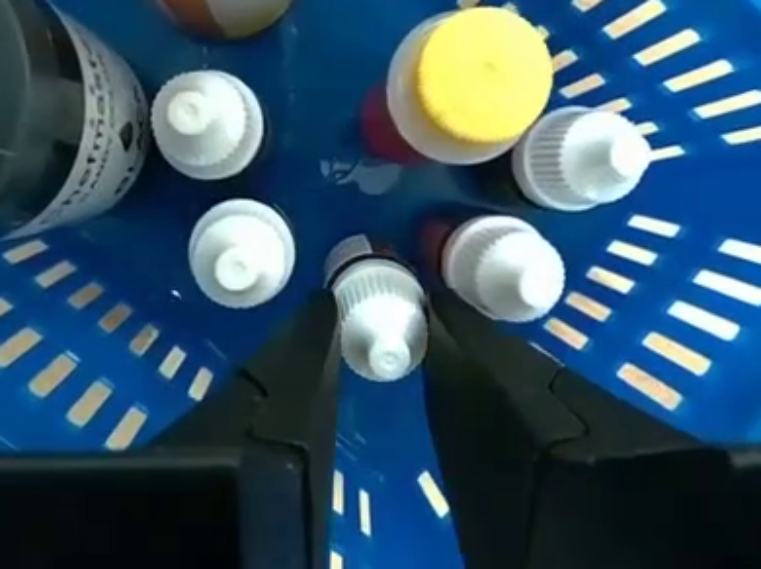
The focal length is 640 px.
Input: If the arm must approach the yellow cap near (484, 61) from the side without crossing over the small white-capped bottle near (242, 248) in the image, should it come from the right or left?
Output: right
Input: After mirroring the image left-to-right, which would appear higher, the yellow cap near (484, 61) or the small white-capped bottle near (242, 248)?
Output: the yellow cap
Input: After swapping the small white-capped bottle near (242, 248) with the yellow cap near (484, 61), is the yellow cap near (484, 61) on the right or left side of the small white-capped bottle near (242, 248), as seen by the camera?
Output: left
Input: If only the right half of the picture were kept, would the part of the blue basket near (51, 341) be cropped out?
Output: yes
